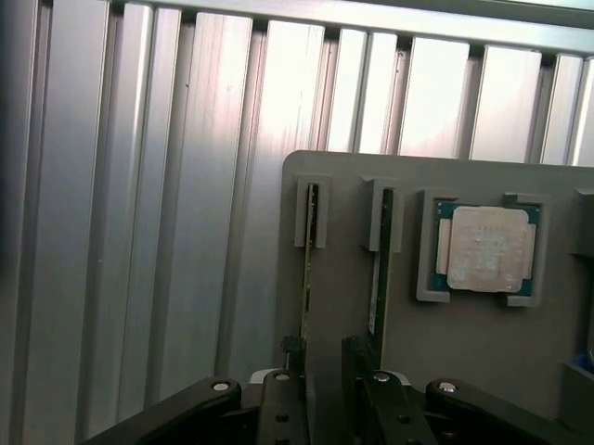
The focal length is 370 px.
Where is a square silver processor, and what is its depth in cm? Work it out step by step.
Position in the image: (492, 241)
Opposite edges: (487, 291), (494, 207)
Size in pixels = sqrt((494 - 487)^2 + (291 - 207)^2) = 84 px
True size ≈ 4.3 cm
Depth = focal length * true size / size in pixels = 370 * 4.3 / 84 = 18.9 cm
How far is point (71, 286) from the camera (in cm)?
20.8
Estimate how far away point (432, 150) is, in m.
0.200
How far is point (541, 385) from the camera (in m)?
0.201
